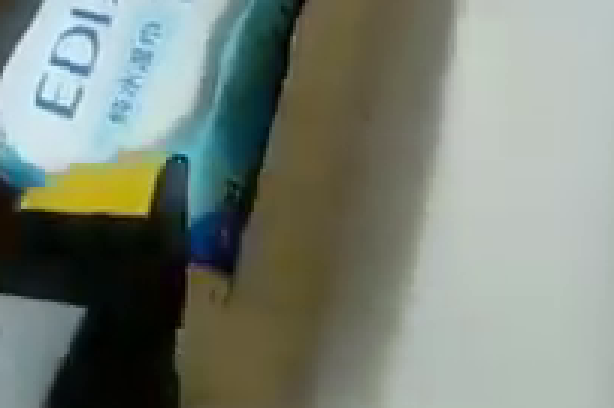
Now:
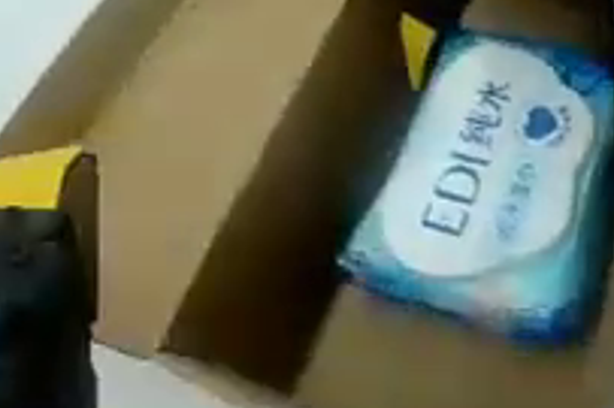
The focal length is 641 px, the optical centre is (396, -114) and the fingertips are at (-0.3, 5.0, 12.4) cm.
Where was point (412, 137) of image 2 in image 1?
out of view
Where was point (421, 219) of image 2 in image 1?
[35, 96]
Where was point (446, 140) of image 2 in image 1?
out of view
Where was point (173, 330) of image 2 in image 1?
out of view
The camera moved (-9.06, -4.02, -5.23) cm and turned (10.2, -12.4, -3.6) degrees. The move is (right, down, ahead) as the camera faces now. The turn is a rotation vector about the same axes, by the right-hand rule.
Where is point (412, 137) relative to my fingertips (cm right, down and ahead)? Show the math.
Same point in image 1: out of view, so can't triangulate
Estimated depth ~ 26.5 cm
Right of the camera ~ 0.7 cm
Down from the camera ~ 11.0 cm
Offset = (right, down, depth) - fingertips = (0.7, 11.0, 26.5) - (-0.3, 5.0, 12.4) = (1.0, 6.0, 14.1) cm
If I closed now, would that point be between the fingertips? no
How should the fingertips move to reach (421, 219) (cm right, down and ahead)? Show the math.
Same point in image 1: (35, 96)
Lens distortion: too large to triangulate
Estimated depth ~ 22.8 cm
Right of the camera ~ 1.0 cm
Down from the camera ~ 13.1 cm
Offset = (right, down, depth) - fingertips = (1.0, 13.1, 22.8) - (-0.3, 5.0, 12.4) = (1.3, 8.1, 10.4) cm
If I closed now, would that point be between the fingertips? no
